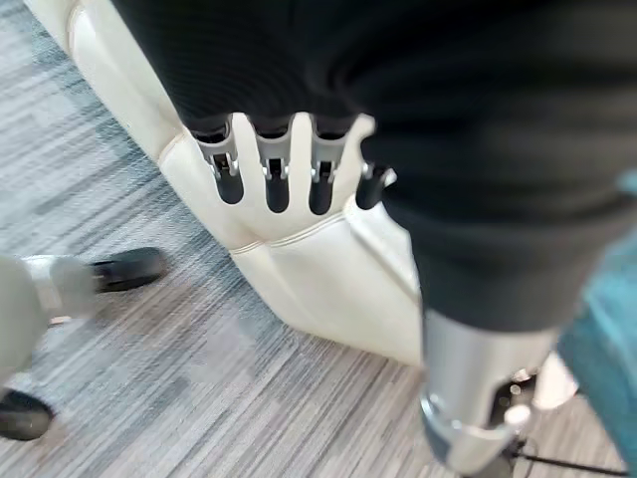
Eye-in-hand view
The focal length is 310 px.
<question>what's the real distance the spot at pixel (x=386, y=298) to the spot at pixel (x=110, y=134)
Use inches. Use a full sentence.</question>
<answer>Between the spot at pixel (x=386, y=298) and the spot at pixel (x=110, y=134), the distance is 22.1 inches.</answer>
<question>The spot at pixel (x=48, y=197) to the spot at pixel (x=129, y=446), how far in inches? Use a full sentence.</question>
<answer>The spot at pixel (x=48, y=197) and the spot at pixel (x=129, y=446) sit about 17.4 inches from each other.</answer>
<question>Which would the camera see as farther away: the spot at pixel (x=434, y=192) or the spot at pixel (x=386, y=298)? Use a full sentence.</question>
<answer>Between the spot at pixel (x=434, y=192) and the spot at pixel (x=386, y=298), the greater distance from the camera belongs to the spot at pixel (x=386, y=298).</answer>
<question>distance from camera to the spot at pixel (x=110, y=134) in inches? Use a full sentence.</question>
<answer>From where the picture was taken, the spot at pixel (x=110, y=134) is about 22.0 inches away.</answer>
